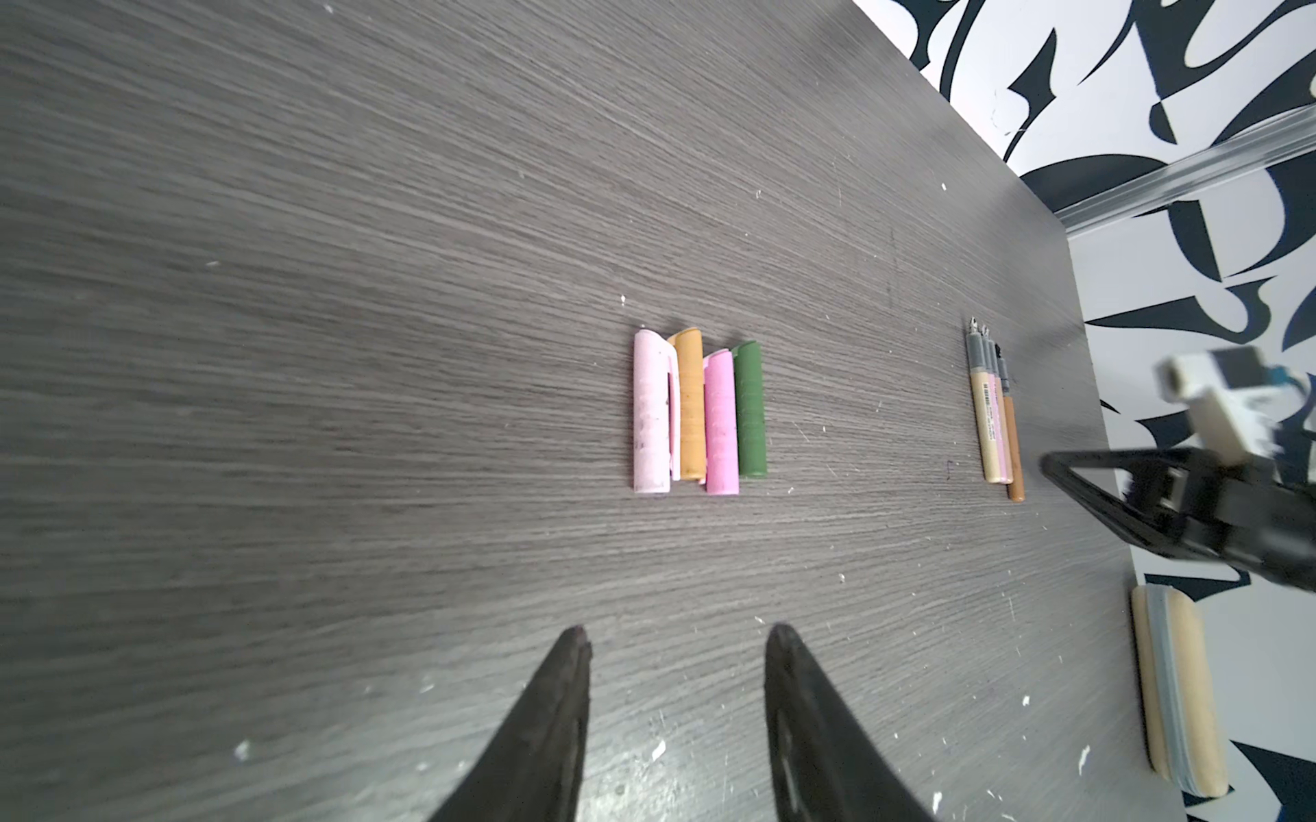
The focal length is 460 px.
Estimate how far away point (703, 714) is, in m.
0.17
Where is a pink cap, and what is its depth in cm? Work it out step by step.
Location: (720, 372)
Edge pixels: (720, 350), (722, 494)
Size in the image = sqrt((722 - 720)^2 + (494 - 350)^2) = 144 px
Actual size ≈ 5.7 cm
Depth = focal length * actual size / size in the image = 460 * 5.7 / 144 = 18.2 cm
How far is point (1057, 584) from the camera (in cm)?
40.7
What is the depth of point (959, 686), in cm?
28.4
